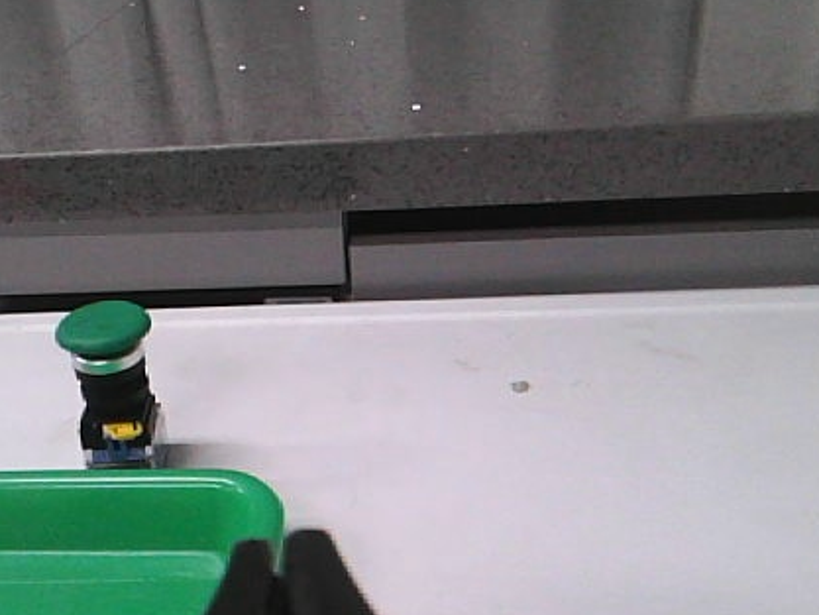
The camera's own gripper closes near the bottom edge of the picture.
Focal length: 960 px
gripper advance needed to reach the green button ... 266 millimeters.
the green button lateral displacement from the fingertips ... Left by 73 millimeters.
